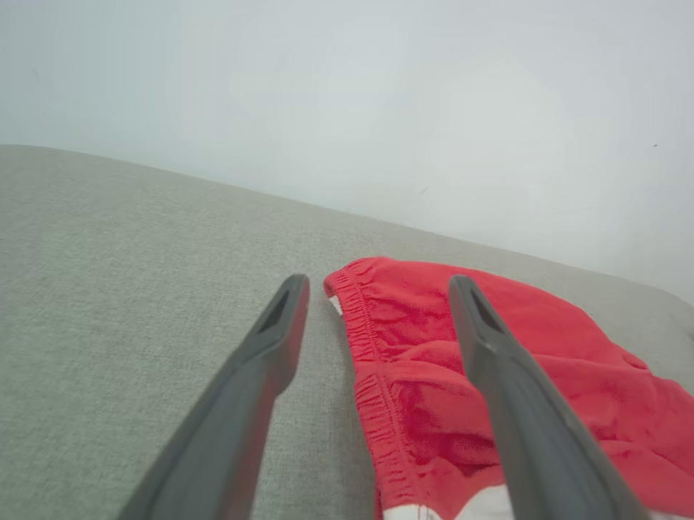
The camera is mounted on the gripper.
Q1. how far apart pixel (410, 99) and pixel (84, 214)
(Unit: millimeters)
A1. Approx. 450mm.

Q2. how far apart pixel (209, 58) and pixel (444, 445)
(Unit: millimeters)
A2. Approx. 552mm.

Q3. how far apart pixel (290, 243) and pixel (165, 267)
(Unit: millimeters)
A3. Approx. 108mm.

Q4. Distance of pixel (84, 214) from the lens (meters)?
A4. Approx. 0.294m.

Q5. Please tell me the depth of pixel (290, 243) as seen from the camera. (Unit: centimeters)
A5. Approx. 33.2cm.

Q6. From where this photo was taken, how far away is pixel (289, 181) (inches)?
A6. Approx. 23.5in.

